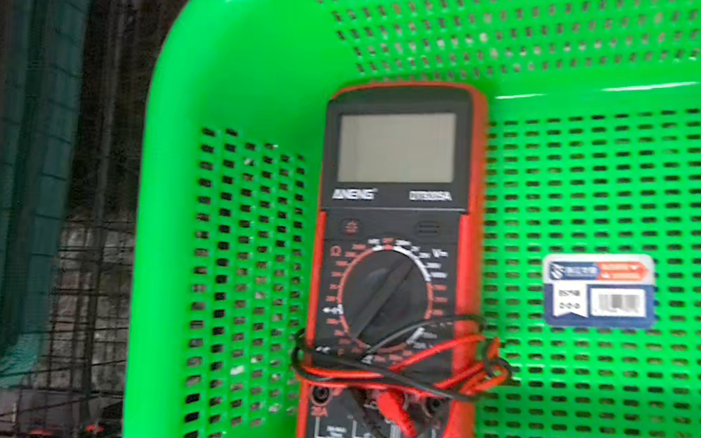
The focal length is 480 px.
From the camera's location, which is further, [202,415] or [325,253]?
[325,253]

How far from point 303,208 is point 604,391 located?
7.31 inches

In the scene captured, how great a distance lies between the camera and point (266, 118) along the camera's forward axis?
26.3cm

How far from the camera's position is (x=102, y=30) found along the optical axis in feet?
0.853

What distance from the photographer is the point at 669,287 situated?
0.211 m

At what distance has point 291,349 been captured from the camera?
0.272 meters

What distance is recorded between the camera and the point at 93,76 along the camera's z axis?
0.258 meters

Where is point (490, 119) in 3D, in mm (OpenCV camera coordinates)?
(79, -52, 257)

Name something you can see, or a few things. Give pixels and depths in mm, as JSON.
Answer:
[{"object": "red multimeter", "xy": [397, 285], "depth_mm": 229}]

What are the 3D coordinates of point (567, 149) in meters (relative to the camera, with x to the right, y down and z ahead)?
(0.116, -0.035, 0.237)

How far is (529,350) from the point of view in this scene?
234mm

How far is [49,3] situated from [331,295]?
0.571ft

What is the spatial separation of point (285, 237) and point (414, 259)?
77 mm

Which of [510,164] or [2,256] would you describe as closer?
[2,256]

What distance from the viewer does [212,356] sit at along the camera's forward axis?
23.3cm

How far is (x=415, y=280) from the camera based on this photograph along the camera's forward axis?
229 millimetres

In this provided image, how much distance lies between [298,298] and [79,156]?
119 millimetres
